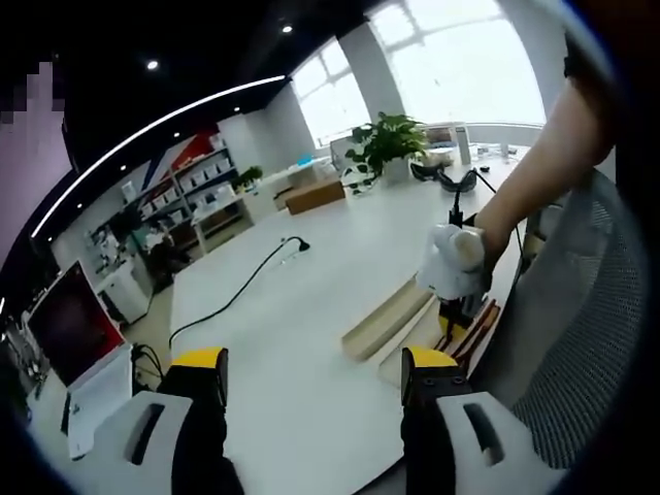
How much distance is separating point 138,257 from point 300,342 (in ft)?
13.317

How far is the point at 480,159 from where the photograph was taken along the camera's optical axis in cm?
100.2

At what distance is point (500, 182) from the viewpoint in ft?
2.210

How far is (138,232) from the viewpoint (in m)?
2.767

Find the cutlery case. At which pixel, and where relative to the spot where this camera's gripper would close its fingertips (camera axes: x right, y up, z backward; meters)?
(397,320), offset (0.131, -0.073, -0.229)

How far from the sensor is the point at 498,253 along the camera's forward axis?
0.198 meters

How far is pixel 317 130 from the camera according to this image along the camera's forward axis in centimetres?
372.5

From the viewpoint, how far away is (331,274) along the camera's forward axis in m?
0.557

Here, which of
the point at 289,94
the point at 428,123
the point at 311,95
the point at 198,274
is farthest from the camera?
the point at 289,94

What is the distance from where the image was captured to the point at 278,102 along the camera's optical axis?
407.4 centimetres

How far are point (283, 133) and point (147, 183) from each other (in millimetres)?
3532

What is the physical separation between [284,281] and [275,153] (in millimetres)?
5069

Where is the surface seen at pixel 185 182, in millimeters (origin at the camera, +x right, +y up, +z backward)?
(-3183, 1541, -4084)

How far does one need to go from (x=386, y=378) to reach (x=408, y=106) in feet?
9.287

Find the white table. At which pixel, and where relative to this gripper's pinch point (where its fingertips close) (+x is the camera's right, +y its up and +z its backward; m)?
[309, 371], offset (-0.022, -0.157, -0.205)

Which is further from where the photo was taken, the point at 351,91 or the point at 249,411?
the point at 351,91

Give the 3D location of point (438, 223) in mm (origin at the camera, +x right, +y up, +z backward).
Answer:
(342, 78, -586)

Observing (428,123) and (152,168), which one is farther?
(152,168)

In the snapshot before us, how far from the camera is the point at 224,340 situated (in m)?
0.458
